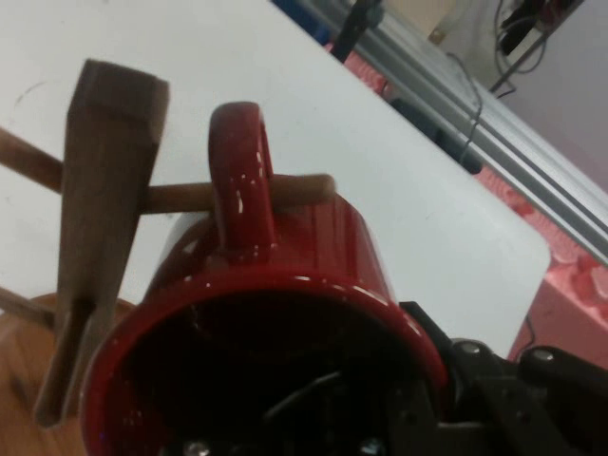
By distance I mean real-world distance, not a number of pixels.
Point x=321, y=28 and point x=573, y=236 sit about 0.505 metres from each other.
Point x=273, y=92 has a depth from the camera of 0.623 metres.
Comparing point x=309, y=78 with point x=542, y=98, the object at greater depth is point x=542, y=98.
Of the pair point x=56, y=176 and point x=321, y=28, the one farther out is point x=321, y=28.
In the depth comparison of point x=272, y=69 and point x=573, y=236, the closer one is point x=272, y=69.
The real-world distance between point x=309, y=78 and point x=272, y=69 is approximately 0.045 metres.
